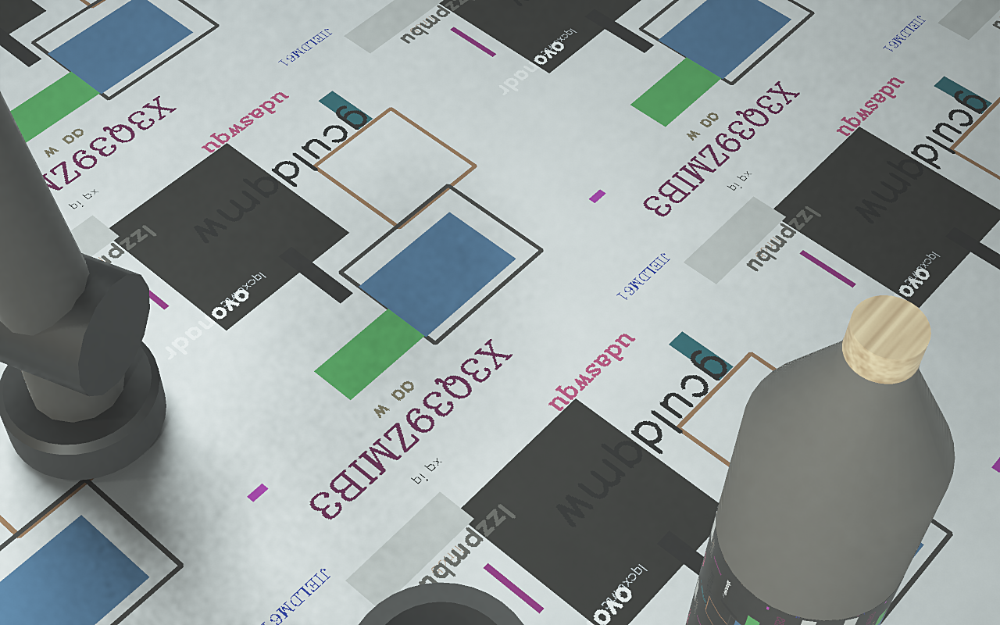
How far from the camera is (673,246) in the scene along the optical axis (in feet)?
3.325

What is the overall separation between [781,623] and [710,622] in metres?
0.058

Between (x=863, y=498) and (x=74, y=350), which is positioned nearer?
(x=863, y=498)

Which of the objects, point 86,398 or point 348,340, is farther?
point 348,340

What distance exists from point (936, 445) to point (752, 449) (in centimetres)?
7.2

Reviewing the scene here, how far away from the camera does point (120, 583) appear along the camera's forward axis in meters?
0.859

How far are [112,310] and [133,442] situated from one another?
0.329 ft

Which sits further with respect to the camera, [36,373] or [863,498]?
[36,373]

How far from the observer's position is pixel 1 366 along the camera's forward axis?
94.3 cm

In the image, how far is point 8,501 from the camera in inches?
34.93

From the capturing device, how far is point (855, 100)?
1098mm

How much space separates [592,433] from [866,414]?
1.102 ft

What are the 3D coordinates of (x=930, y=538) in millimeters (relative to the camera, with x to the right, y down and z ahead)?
(244, 128, 889)

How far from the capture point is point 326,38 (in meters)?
1.120

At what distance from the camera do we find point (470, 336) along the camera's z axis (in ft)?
3.168

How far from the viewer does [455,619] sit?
0.819m

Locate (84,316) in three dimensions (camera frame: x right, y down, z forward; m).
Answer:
(-0.212, 0.002, 0.802)

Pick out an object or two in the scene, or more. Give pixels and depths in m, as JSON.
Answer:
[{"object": "bottle", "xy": [830, 481], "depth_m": 0.618}]
